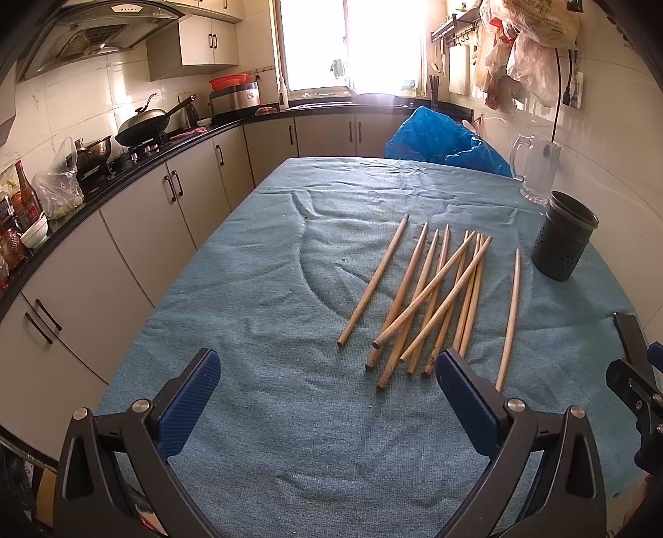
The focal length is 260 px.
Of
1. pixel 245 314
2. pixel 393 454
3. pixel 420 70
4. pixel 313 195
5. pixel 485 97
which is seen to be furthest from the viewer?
pixel 420 70

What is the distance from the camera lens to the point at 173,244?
3.165ft

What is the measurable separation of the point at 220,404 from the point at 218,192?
134.4 centimetres

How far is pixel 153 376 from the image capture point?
18.0cm

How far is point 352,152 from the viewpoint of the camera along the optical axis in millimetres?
1412

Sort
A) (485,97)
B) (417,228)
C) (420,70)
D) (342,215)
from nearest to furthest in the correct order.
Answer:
(417,228) → (342,215) → (485,97) → (420,70)

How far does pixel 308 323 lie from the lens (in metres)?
0.225

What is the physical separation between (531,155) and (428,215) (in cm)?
34.8

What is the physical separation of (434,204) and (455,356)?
35.8 centimetres

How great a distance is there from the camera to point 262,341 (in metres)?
0.211

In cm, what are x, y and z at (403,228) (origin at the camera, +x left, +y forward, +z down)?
(-10.0, 32.8, -6.6)

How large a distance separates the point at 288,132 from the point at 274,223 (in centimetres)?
131.8

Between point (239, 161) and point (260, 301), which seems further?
point (239, 161)

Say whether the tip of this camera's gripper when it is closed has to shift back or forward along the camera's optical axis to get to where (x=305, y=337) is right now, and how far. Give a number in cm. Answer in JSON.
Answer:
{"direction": "forward", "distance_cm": 8.3}

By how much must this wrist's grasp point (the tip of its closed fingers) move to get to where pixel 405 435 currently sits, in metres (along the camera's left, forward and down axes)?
(-0.052, 0.014, 0.074)

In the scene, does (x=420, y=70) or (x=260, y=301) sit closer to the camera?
(x=260, y=301)

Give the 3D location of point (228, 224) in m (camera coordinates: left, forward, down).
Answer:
(0.156, 0.366, -0.082)

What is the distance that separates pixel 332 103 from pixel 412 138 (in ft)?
3.590

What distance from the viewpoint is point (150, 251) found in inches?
32.69

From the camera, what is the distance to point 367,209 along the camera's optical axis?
1.240 feet

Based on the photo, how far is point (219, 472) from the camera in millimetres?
124

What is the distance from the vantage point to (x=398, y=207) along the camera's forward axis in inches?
15.02

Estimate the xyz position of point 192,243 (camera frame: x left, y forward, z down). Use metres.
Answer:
(0.665, 1.110, -0.163)

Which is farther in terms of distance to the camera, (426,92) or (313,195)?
(426,92)

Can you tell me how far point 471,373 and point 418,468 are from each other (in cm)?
9.9

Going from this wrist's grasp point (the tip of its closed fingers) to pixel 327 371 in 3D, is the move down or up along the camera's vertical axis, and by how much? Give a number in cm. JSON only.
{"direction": "down", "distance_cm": 3.8}

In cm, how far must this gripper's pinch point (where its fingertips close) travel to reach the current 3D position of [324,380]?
6.9
